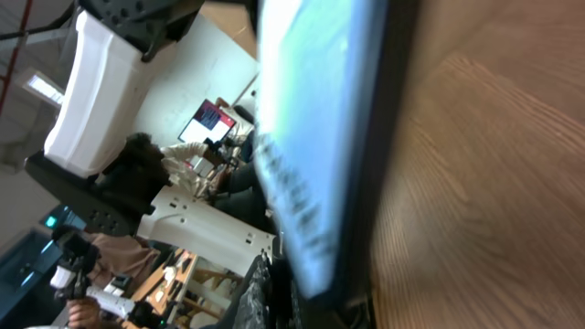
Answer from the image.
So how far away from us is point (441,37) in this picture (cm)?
Looks like 80.1 cm.
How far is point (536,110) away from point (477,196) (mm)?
166 mm or so.
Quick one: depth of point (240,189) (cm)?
That's 207.6 cm.
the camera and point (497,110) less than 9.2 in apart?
No
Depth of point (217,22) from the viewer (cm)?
About 77.2 cm.
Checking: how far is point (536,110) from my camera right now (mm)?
About 453 mm.
